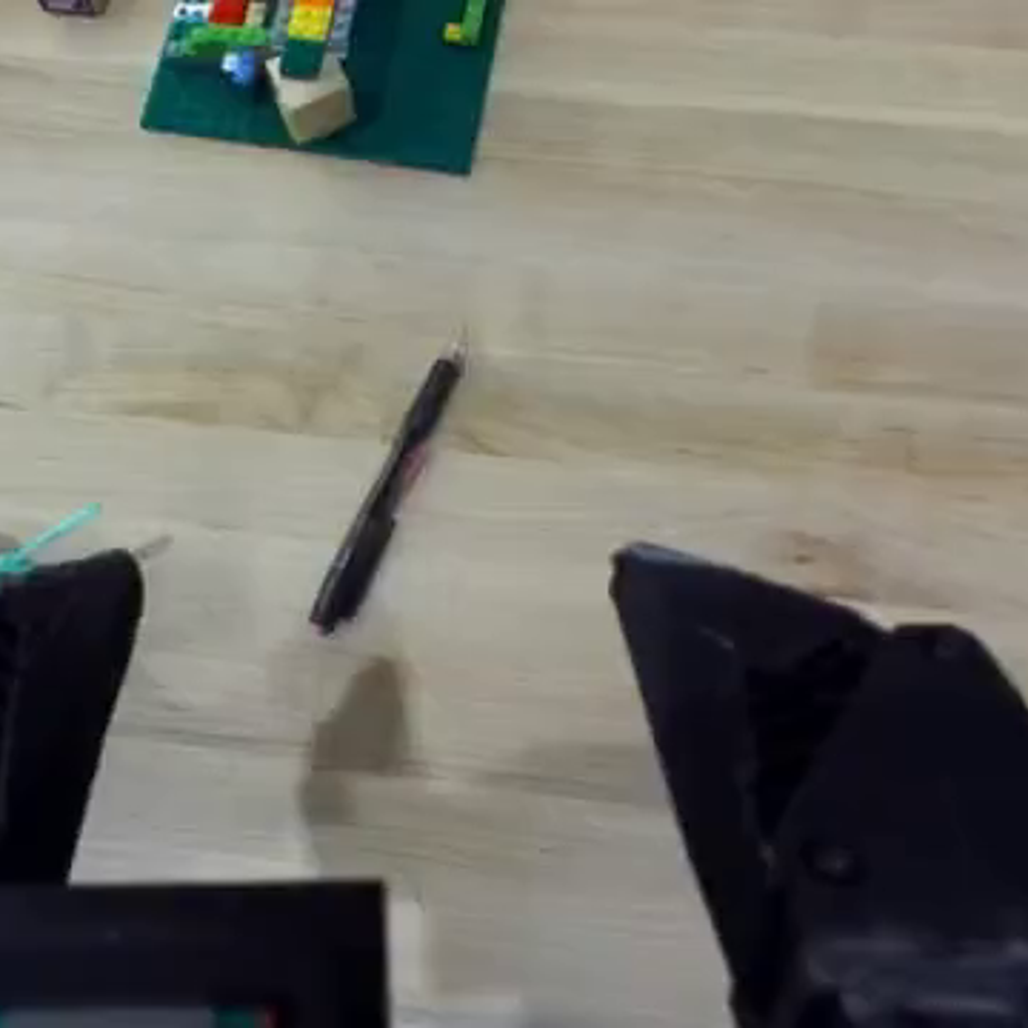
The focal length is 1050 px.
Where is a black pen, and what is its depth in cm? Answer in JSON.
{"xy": [386, 492], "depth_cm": 44.1}
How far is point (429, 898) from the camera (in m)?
0.402
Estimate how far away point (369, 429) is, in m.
0.455
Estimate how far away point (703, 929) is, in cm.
39.3
